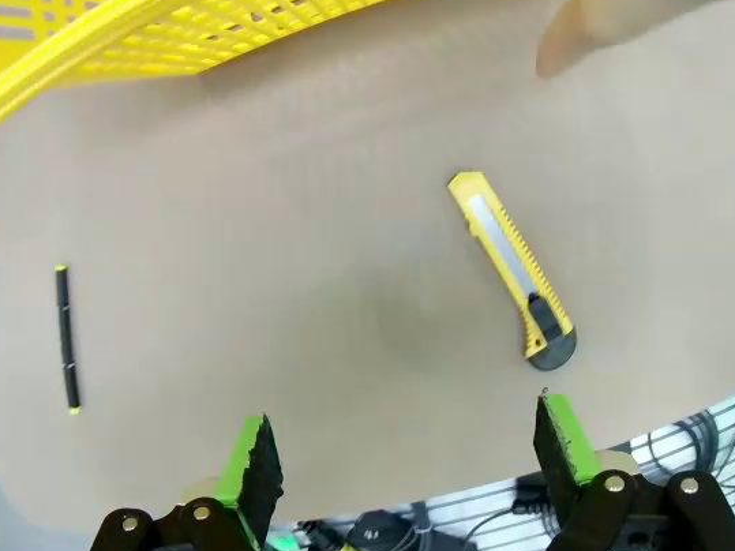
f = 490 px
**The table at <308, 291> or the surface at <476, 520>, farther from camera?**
the surface at <476, 520>

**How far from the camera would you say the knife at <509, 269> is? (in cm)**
30.8 centimetres

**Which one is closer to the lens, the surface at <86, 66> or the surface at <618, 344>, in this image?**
the surface at <86, 66>

